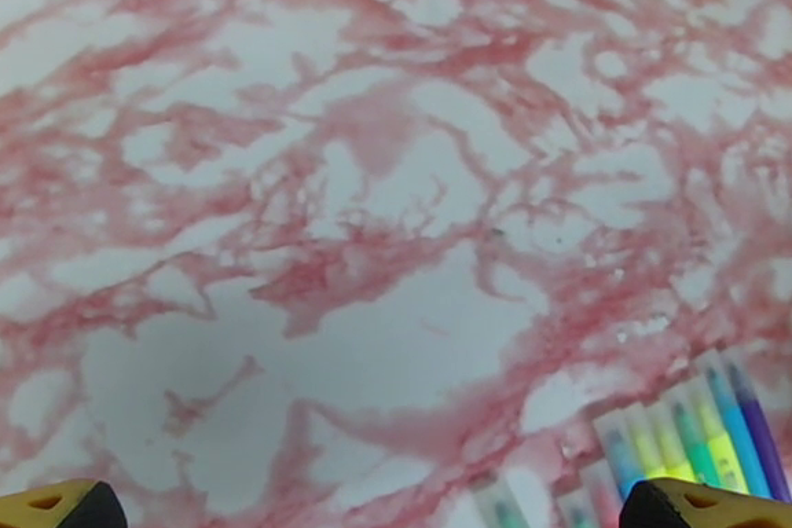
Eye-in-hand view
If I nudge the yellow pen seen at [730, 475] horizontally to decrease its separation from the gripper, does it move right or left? left
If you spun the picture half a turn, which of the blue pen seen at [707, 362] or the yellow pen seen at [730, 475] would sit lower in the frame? the blue pen
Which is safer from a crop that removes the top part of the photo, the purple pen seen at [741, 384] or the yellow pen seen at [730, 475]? the yellow pen
